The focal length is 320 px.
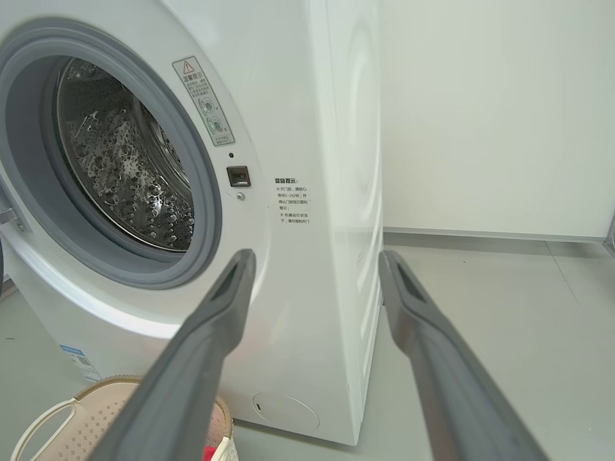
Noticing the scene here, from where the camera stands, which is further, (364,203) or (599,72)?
(599,72)

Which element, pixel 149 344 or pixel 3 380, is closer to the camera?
pixel 149 344

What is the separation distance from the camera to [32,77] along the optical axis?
0.362 meters

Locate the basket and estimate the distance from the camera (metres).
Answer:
(87,432), 0.475 metres

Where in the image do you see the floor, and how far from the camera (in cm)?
(535, 333), 66.1 cm

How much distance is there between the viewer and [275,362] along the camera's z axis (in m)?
0.417

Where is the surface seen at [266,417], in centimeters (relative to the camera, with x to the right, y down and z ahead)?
(-7.1, 31.3, 50.2)

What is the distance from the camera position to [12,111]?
376 millimetres

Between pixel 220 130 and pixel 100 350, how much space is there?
0.493 metres

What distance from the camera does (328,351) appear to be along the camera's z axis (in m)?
0.378

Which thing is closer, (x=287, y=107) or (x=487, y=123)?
(x=287, y=107)

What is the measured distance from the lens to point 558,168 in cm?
76.7

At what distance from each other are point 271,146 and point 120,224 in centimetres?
39.1

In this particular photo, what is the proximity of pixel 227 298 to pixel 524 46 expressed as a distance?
2.851 feet

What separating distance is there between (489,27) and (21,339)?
4.668ft

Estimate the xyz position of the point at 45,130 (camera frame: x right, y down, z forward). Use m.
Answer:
(-0.374, -0.142, 0.440)

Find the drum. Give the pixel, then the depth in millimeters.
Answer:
[118,173], 571 millimeters

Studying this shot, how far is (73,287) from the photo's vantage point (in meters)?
0.493

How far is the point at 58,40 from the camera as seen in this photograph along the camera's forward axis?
0.982ft

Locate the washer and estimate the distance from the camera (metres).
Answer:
[336,129], 0.297 metres

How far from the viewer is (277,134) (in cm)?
26.7
